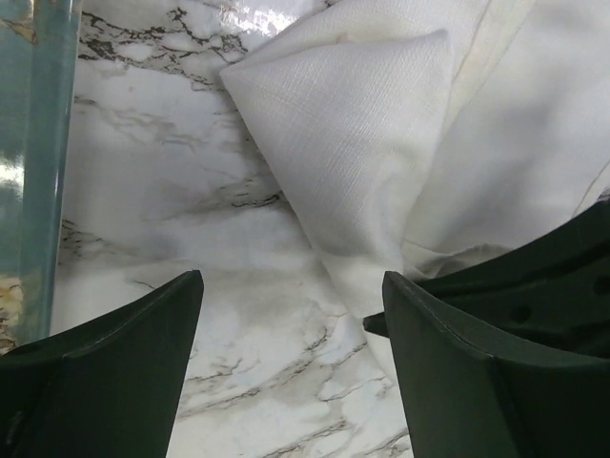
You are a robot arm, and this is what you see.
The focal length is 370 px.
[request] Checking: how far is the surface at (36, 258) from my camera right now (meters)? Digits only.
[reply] 0.137
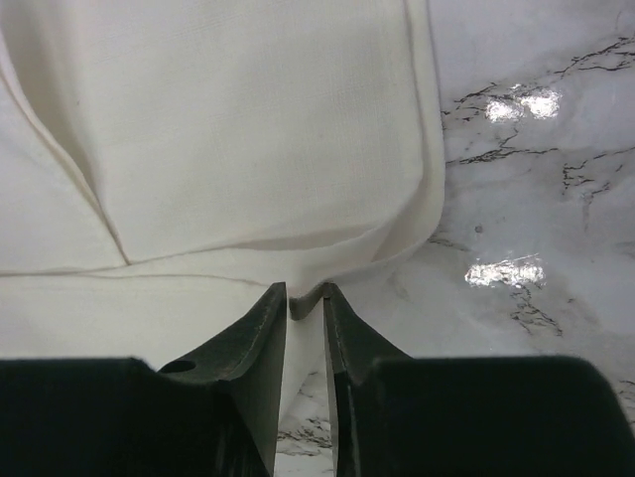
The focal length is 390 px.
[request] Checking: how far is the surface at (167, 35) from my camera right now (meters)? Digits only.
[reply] 0.172
